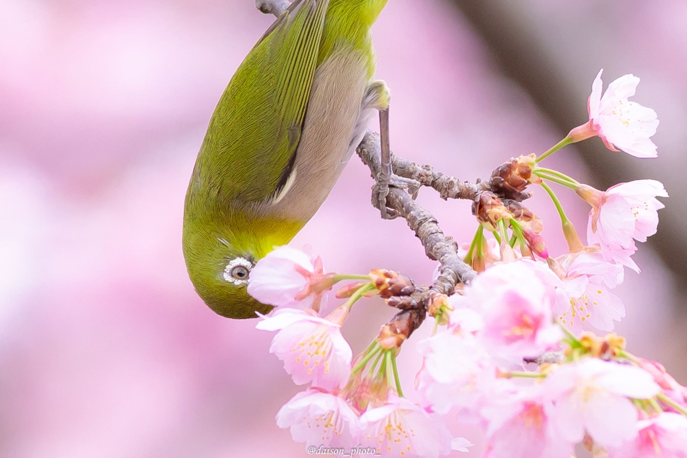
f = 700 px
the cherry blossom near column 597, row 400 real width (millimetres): 23
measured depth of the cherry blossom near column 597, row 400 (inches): 6
